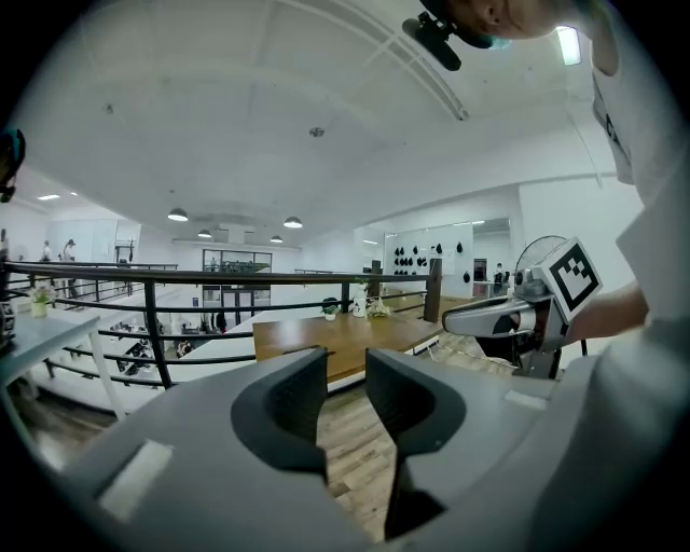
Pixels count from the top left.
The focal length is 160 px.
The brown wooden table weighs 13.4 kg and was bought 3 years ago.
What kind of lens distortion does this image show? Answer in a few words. Strong wide-angle fisheye distortion
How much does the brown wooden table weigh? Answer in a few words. 13.4 kg
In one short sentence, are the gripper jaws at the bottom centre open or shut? The gripper jaws are open.
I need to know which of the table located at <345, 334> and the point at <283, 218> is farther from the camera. point at <283, 218>
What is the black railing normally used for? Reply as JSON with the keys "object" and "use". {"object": "black railing", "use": "keeping people from falling over an edge"}
